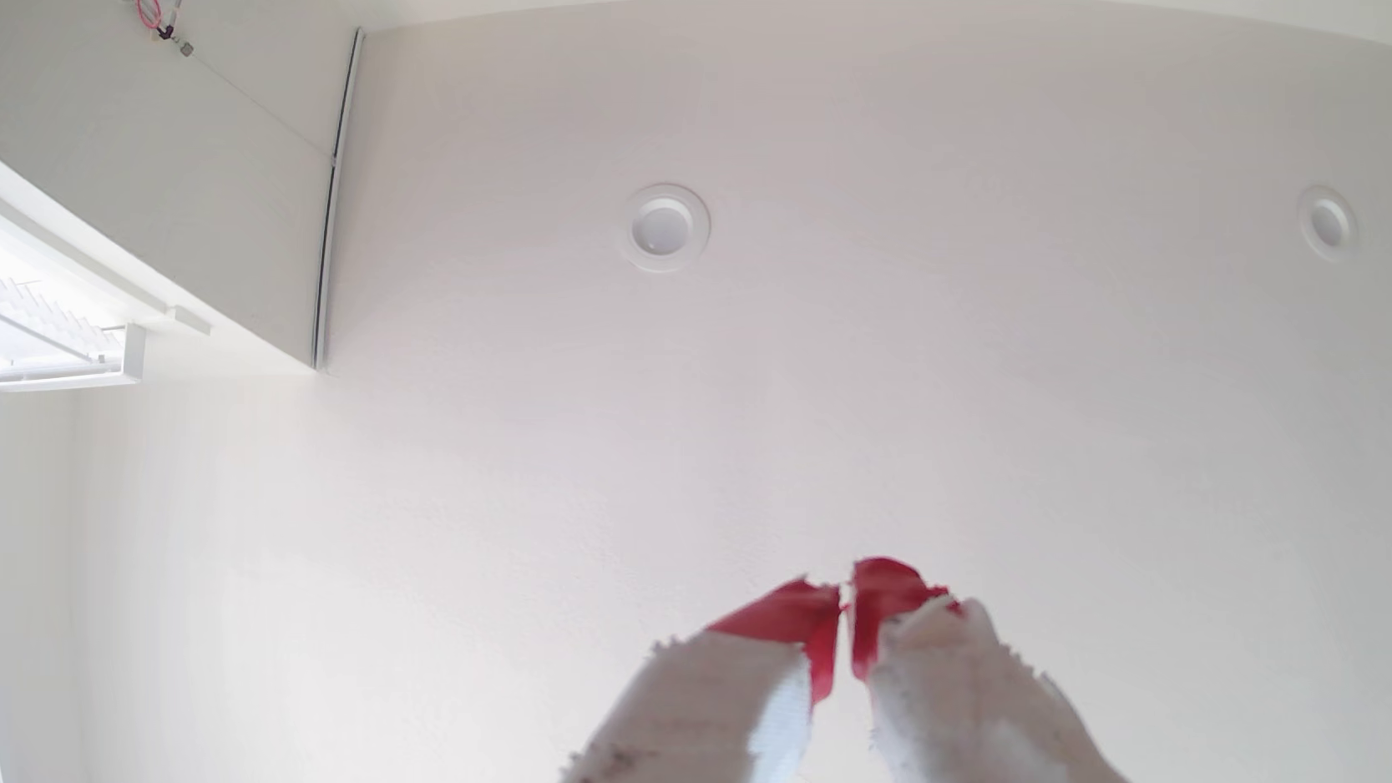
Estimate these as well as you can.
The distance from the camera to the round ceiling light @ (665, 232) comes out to 546 mm.
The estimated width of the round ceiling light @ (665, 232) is 45 mm.
